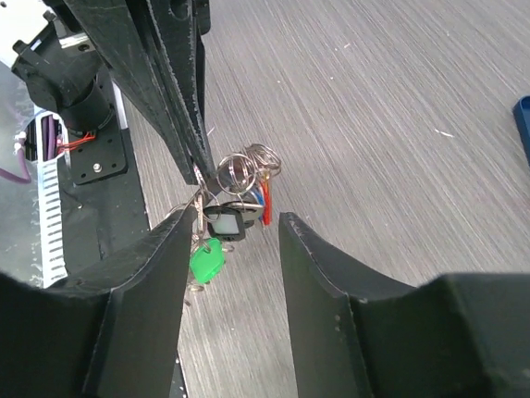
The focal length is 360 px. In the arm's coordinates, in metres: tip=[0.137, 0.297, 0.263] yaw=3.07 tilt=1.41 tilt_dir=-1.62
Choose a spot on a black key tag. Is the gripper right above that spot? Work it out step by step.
Black key tag: pixel (227, 226)
Spot straight below the gripper: (260, 319)
Error right in the picture ≈ -0.007 m
Error up in the picture ≈ 0.009 m
Picture right, in the arm's axes = (cos(yaw), sin(yaw)) = (cos(3.07), sin(3.07)) = (-0.997, 0.072)
Picture up, in the arm's axes = (-sin(yaw), cos(yaw)) = (-0.072, -0.997)
Move = error right · picture right + error up · picture up = -0.007 · (-0.997, 0.072) + 0.009 · (-0.072, -0.997) = (0.006, -0.009) m
New position = tip + move = (0.137, 0.297) + (0.006, -0.009) = (0.143, 0.288) m
Distance to move = √(0.006² + (-0.009)²) = 0.011 m
Lined up (within 0.02 m)? 0.011 < 0.02, so yes
